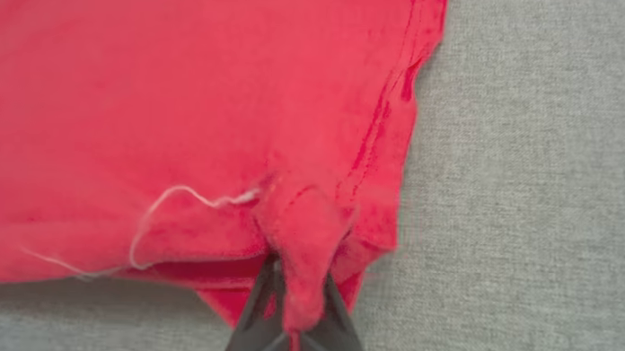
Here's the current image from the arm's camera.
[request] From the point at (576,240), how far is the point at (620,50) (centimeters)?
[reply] 9.0 cm
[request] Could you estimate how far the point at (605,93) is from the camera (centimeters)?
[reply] 17.7 cm
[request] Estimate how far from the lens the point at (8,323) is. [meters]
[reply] 0.165 m
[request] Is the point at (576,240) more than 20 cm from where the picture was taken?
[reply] nope
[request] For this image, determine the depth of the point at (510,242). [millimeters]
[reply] 150 mm
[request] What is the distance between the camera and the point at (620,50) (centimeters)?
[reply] 18.9 cm
